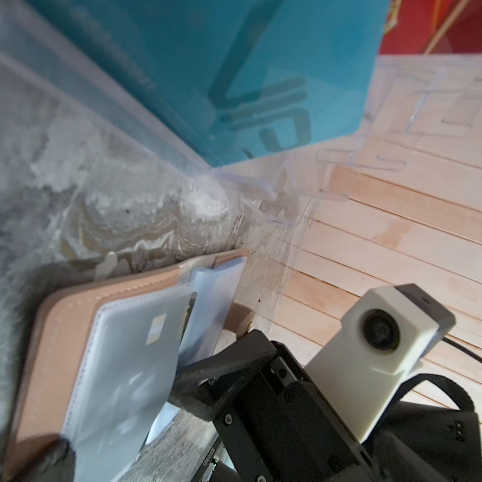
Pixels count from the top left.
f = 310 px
[request] How far does the red VIP card at (431, 23) sit from the gripper fingertips? Roughly is fine. Reply in plain English.
[reply] My estimate: 0.12 m.
